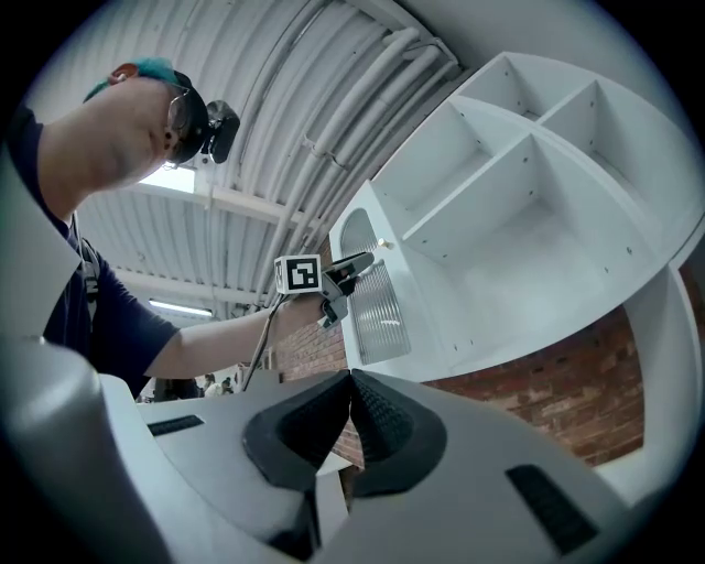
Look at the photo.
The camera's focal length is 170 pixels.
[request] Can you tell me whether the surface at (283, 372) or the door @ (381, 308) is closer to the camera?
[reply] The door @ (381, 308), by the look of it.
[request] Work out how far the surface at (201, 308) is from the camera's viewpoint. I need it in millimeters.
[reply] Roughly 2306 mm from the viewpoint.
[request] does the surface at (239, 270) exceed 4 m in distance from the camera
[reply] no
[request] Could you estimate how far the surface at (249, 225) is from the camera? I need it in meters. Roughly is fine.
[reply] Maybe 1.66 m.
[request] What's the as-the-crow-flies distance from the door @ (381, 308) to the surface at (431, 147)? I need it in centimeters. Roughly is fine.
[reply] Somewhere around 58 cm.
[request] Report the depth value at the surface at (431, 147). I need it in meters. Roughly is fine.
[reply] Maybe 0.45 m.
